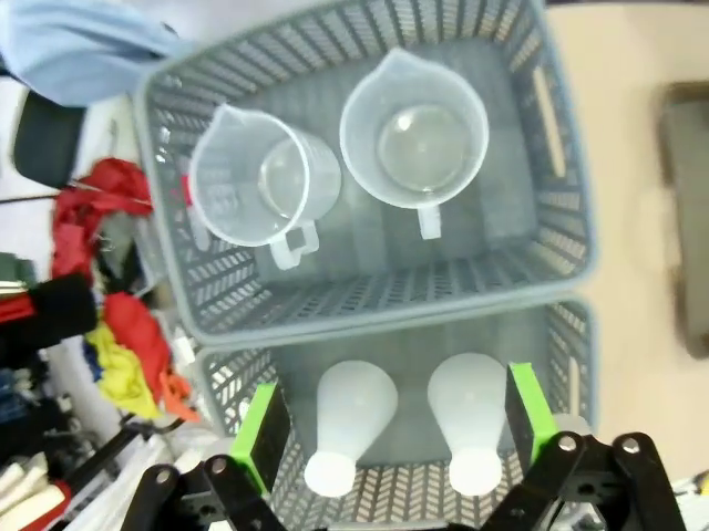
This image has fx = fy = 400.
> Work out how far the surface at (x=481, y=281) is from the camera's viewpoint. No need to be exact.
I'd say 28 centimetres.
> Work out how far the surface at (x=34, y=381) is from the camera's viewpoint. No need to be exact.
I'd say 174 centimetres.
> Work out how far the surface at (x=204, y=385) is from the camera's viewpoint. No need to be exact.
I'd say 31 centimetres.
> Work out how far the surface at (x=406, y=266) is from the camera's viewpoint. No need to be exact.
I'd say 38 centimetres.
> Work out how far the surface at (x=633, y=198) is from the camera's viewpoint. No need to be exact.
I'd say 33 centimetres.
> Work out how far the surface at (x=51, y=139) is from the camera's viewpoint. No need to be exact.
I'd say 104 centimetres.
